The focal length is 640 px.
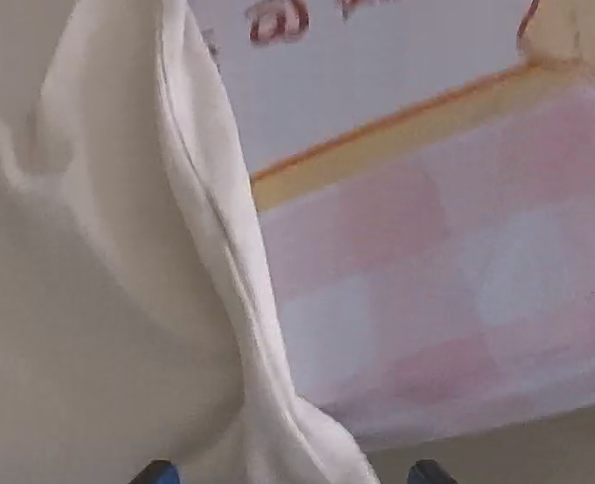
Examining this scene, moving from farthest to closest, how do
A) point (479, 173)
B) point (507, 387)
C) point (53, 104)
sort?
point (53, 104) → point (479, 173) → point (507, 387)

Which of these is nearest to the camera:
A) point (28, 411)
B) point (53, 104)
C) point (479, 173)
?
point (479, 173)

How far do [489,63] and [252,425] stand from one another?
0.403 ft

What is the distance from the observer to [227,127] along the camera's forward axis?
0.198m

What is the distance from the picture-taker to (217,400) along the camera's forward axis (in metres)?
0.176

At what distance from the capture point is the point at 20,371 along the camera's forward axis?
21.2 cm

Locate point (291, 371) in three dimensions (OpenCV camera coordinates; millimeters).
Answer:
(-2, 35, 173)

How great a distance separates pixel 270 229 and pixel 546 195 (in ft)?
0.261

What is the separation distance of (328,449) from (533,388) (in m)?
0.053

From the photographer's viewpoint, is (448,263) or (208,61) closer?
(448,263)

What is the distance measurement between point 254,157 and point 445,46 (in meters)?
0.069

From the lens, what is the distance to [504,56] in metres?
0.182

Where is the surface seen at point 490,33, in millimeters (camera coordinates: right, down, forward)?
(58, -65, 187)

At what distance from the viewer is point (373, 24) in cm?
20.7

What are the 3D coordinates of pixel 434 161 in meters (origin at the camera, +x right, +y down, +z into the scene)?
(0.038, -0.023, 0.179)

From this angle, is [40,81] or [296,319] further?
[40,81]

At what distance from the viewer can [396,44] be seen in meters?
0.200

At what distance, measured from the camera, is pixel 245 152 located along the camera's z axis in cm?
20.8

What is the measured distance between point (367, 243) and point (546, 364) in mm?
59

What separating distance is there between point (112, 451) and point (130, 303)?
0.046 meters

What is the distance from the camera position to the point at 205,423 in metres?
0.175

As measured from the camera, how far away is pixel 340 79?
204 mm
